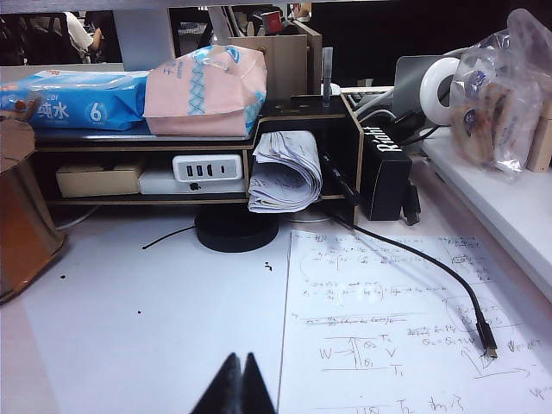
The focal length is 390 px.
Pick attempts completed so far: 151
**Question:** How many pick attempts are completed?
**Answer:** So far, 151 pick attempts have been completed.

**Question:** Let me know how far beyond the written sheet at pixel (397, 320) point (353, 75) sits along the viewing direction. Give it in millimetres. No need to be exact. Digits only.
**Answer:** 619

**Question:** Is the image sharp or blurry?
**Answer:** Fairly sharp, slightly grainy

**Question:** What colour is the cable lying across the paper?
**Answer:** Black

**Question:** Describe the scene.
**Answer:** A white desk holds a large sheet of handwritten notes with a black cable lying across it. Behind it, a low shelf carries a blue package and a pink one, with a white power strip and a roll of papers below. A clear plastic bag and a roll of white tape sit on a white surface to the right.

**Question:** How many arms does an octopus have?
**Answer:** An octopus has eight arms.

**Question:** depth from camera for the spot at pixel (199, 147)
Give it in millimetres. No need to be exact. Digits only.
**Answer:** 425

